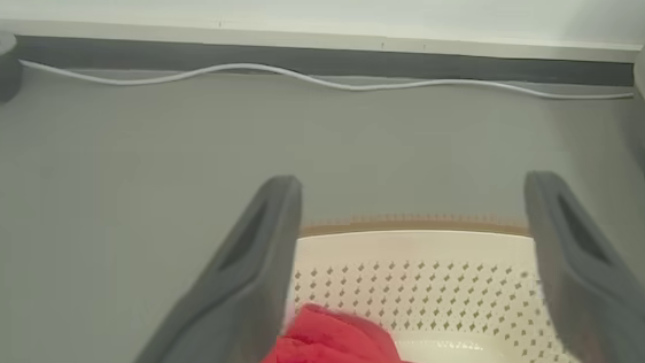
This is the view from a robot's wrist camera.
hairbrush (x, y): can't see any hairbrush
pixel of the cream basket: (482, 284)
